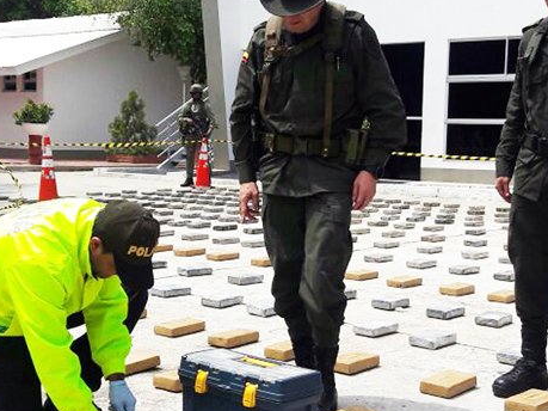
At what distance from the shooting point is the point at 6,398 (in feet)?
11.8

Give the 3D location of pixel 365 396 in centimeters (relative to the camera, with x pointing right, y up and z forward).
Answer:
(47, -96, 466)

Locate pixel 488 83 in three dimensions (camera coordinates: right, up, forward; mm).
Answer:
(4141, 2360, 17635)

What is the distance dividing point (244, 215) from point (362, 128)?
32.4 inches

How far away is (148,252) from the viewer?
351 centimetres

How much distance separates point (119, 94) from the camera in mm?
32508

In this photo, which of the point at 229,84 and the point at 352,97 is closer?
the point at 352,97

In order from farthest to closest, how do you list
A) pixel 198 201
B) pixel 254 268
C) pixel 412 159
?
1. pixel 412 159
2. pixel 198 201
3. pixel 254 268

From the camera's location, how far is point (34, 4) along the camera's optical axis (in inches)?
2059

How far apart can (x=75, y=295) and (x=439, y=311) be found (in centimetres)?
355

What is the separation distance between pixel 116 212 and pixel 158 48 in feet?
91.1

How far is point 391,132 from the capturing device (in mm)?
4330

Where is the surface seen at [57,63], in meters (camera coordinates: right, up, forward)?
(-7.10, 4.66, 31.04)

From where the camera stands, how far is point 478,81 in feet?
58.5

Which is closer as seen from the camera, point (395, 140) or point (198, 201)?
point (395, 140)

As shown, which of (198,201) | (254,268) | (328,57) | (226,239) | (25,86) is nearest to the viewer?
(328,57)

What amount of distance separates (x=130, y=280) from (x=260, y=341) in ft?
7.32

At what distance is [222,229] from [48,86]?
825 inches

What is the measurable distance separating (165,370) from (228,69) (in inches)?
653

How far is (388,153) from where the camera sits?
4264 millimetres

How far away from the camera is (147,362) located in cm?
505

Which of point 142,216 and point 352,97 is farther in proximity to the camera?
point 352,97

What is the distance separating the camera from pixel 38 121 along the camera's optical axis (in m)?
29.2
